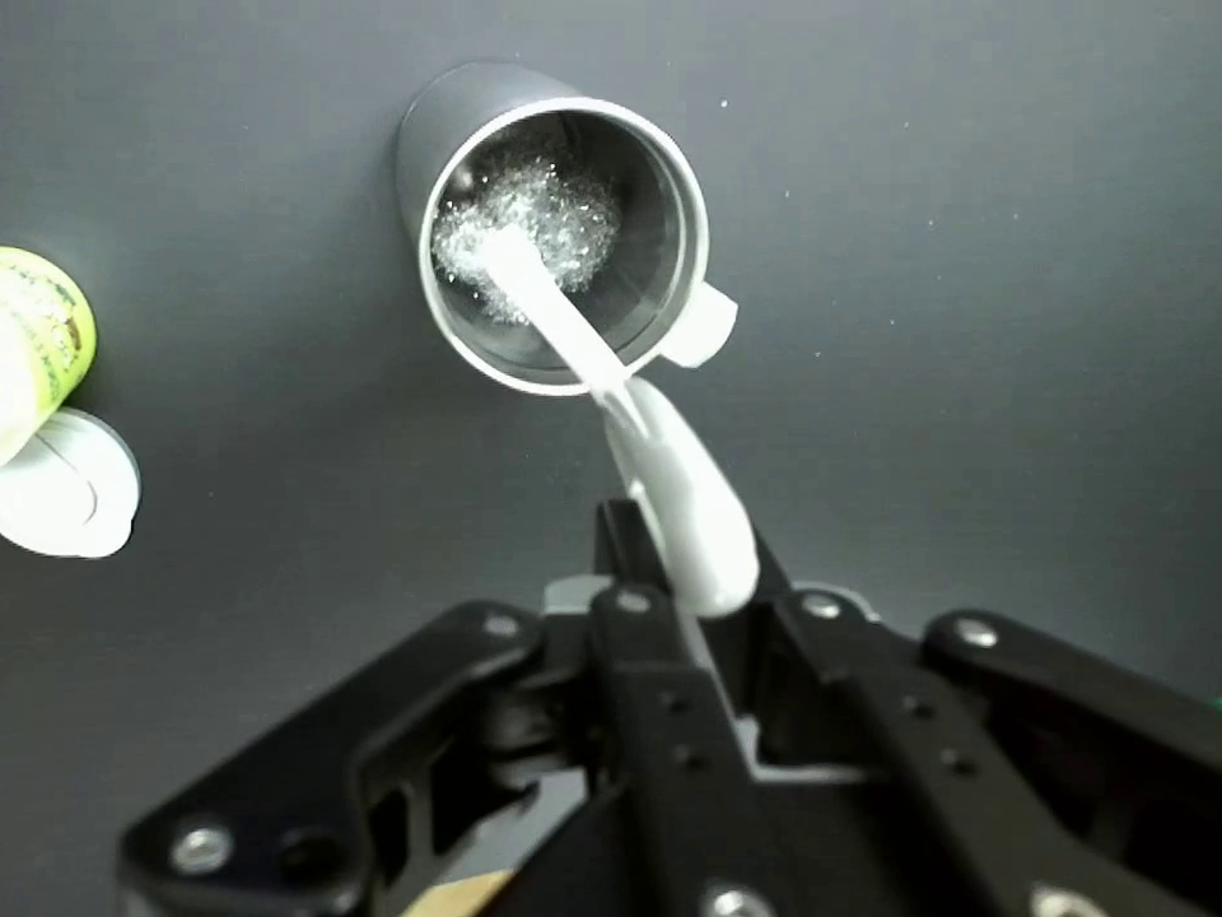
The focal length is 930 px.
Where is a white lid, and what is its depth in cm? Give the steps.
Position in the image: (69, 492)
Endpoints: (11, 540), (130, 448)
Apparent span = √((130 - 11)² + (540 - 448)²) = 150 px
True span ≈ 8.6 cm
Distance from the camera = focal length · true span / apparent span = 930 · 8.6 / 150 = 53.3 cm
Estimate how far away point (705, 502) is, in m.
0.15
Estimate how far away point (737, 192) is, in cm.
49.8
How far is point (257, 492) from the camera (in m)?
0.54
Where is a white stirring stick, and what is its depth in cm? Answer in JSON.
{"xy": [695, 498], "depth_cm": 15.1}
